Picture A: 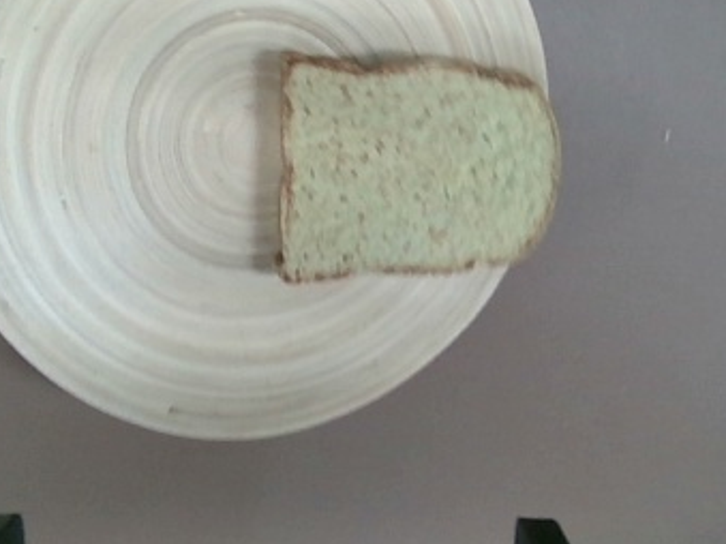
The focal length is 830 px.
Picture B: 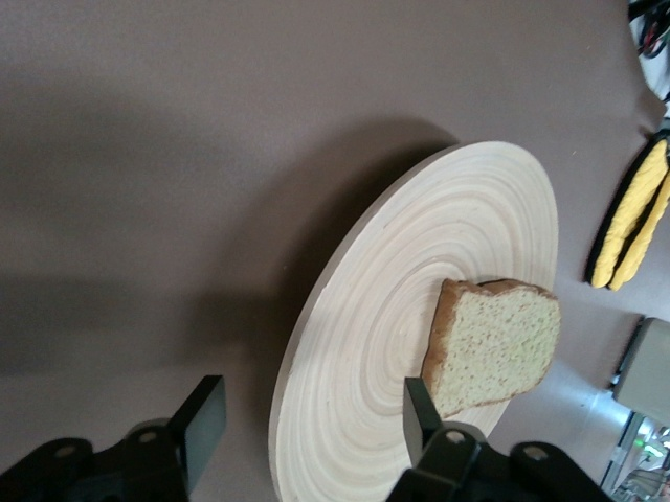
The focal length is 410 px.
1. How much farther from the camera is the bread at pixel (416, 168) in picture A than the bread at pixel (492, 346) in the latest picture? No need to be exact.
8 centimetres.
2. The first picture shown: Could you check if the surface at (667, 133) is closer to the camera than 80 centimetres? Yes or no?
Yes.
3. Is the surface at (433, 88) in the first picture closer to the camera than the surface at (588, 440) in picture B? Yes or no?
Yes.
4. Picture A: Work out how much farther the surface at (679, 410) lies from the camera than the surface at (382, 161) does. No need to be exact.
20 centimetres.
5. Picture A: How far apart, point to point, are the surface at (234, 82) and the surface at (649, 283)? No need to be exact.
32 centimetres.
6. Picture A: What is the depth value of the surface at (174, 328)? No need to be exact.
43 centimetres.
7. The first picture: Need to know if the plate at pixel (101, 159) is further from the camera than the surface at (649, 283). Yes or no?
No.
